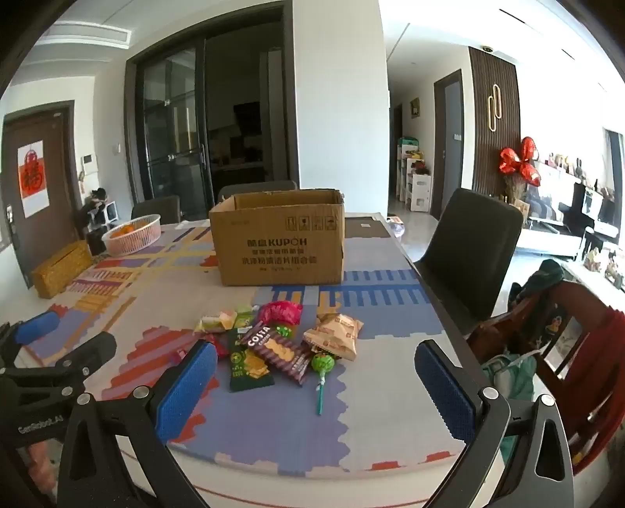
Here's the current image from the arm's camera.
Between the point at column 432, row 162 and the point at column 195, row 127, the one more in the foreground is the point at column 195, row 127.
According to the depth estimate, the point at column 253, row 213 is 37.4 centimeters from the camera.
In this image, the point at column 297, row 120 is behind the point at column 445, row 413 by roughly 125.8 centimeters.
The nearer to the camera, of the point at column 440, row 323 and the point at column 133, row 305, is the point at column 440, row 323.
